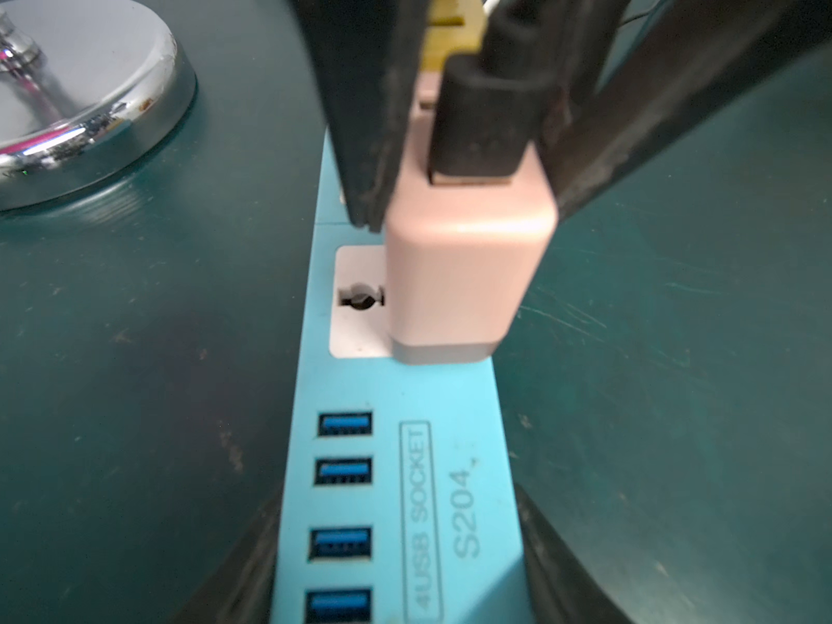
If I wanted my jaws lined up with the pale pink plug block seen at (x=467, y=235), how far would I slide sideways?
1.1 centimeters to the right
